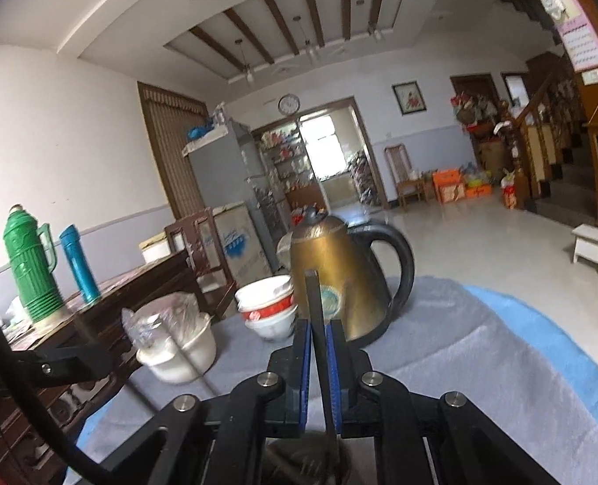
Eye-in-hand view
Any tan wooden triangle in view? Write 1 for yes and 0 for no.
0
